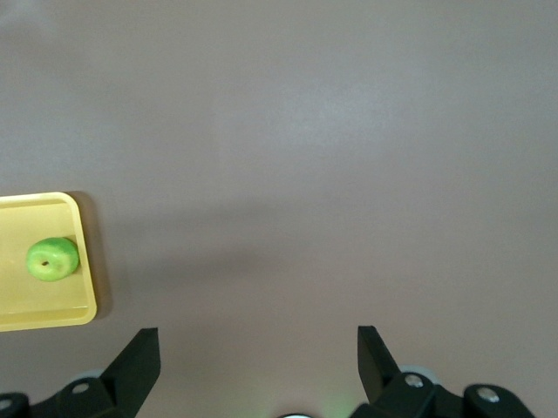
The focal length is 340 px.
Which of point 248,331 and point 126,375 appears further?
point 248,331

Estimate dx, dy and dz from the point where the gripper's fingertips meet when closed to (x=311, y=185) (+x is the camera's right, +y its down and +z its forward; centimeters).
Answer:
(6.9, -10.6, 48.1)

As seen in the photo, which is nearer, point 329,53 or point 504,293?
point 329,53

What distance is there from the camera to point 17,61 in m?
0.61

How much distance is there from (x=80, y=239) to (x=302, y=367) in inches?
20.01

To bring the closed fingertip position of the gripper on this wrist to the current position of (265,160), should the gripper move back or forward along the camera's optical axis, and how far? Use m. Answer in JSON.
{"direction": "forward", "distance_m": 0.474}

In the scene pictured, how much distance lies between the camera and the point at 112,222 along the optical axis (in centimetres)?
65.6

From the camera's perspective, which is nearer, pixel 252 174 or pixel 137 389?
pixel 137 389

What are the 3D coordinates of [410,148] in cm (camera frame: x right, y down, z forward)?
(24.3, -11.7, 63.3)

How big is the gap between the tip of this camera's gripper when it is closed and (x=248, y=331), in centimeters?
56.3

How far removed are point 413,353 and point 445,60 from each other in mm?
581

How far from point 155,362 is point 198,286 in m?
0.55

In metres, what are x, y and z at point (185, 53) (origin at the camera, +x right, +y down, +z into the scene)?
(-0.173, -0.284, 0.607)

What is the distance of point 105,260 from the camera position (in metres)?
0.67

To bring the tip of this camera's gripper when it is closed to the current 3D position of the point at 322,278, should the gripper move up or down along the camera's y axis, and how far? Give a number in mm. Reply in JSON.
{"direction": "down", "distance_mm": 76}

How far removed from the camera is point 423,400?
3.76 inches

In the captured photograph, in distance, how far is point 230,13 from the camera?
596 mm

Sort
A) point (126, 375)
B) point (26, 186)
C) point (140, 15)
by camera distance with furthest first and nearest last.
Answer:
point (26, 186) → point (140, 15) → point (126, 375)

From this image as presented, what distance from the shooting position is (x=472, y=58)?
0.61m

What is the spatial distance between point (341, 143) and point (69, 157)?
0.52m

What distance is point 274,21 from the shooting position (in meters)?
0.60

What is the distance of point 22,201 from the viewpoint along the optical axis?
622mm

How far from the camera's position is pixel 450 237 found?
0.66 meters

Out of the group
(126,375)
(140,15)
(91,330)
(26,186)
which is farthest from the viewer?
(91,330)

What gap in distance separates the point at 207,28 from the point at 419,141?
441 mm

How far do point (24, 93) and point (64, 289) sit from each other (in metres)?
0.38

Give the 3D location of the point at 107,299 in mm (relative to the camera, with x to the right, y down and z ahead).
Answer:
(-352, 181, 680)
